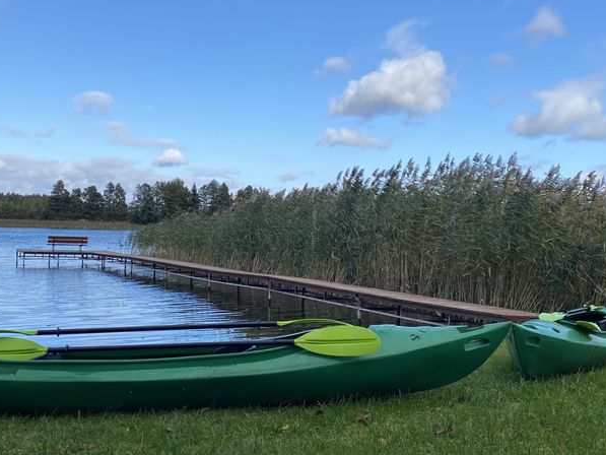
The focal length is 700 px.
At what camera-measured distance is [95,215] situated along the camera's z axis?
75.8 meters

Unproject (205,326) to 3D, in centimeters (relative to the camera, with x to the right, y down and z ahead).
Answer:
(-92, 93, 655)

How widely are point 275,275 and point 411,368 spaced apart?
1110 cm

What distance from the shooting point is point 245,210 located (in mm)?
19858

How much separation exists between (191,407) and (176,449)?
3.94 ft

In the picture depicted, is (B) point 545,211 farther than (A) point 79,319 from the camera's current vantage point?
No

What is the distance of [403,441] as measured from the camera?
13.4 ft

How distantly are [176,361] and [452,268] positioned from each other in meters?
7.87

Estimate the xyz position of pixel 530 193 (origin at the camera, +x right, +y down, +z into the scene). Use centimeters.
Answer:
(347, -51, 1099)

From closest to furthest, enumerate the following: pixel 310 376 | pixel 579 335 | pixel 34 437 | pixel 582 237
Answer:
pixel 34 437
pixel 310 376
pixel 579 335
pixel 582 237

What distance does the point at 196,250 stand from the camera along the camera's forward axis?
22726 mm

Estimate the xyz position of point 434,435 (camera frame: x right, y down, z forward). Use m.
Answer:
(0.79, 1.24, 4.22)

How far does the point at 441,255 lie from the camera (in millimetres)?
12345

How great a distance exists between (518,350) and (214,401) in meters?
2.50

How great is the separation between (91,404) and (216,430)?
43.4 inches

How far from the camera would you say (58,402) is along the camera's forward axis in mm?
4952

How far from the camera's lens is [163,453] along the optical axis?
3846mm

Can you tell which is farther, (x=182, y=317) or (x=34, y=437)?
(x=182, y=317)

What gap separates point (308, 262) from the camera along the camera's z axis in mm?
16432

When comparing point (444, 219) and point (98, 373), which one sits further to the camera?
point (444, 219)

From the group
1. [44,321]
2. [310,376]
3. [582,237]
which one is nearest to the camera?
[310,376]

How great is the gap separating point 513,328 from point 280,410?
2.06 meters

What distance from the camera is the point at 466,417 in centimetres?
458
